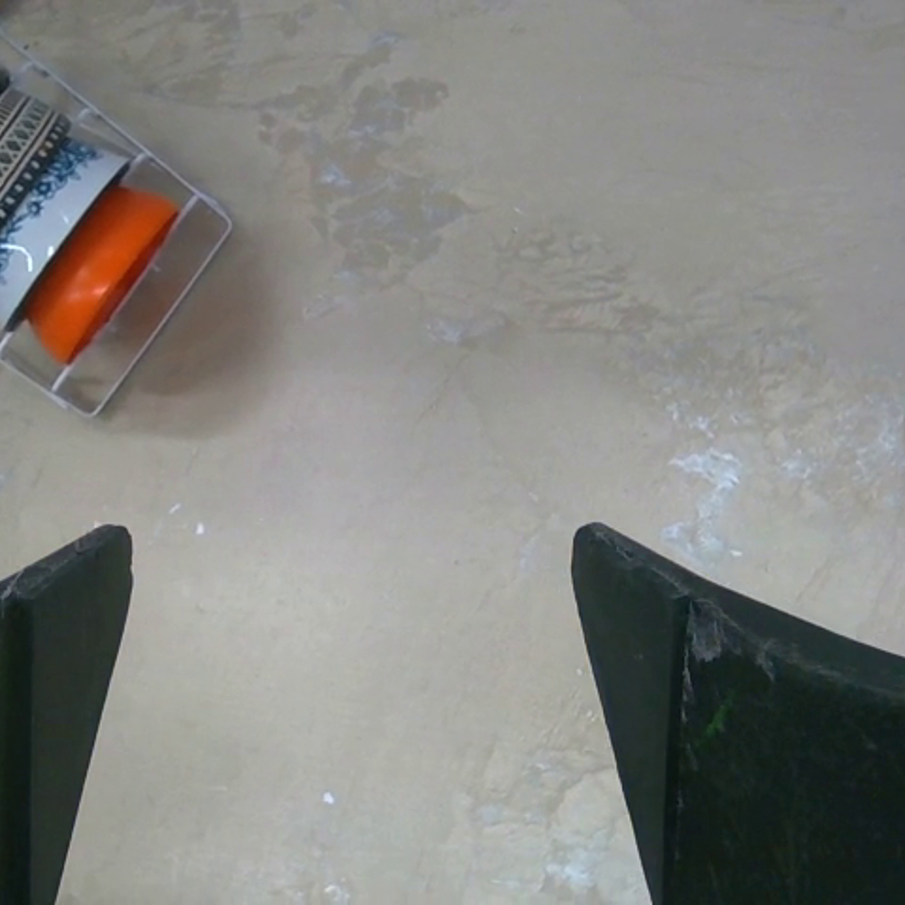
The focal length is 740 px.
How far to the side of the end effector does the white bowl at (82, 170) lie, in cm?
left 13.6 centimeters
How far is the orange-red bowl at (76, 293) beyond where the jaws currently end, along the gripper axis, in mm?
219 millimeters
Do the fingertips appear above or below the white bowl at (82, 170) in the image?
below
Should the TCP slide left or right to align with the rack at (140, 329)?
left
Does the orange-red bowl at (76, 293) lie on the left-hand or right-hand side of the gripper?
left
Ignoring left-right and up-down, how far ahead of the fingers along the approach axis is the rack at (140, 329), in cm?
28.8 centimeters
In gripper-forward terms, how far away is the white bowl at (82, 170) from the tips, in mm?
263 millimeters
